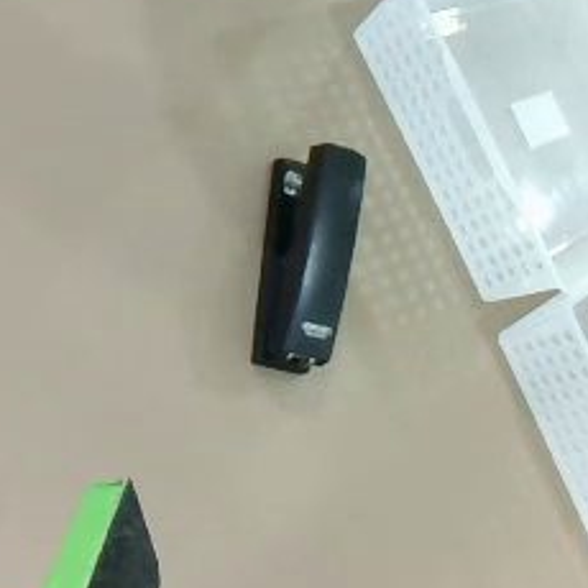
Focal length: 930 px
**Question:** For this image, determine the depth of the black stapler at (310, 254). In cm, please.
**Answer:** 46.1 cm

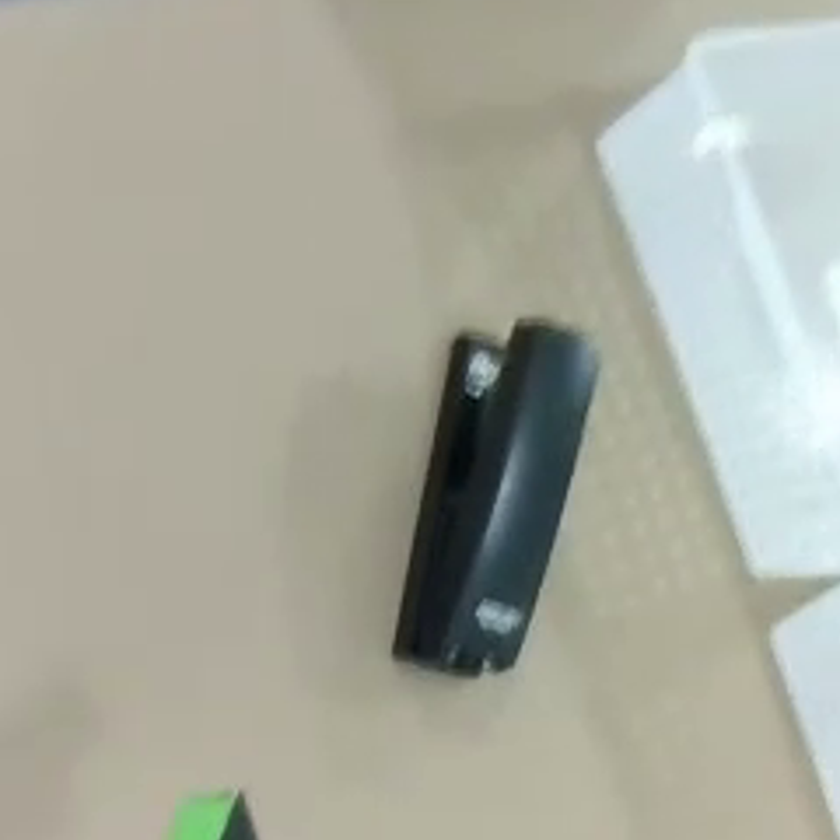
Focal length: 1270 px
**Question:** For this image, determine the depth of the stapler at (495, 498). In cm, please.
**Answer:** 40.0 cm

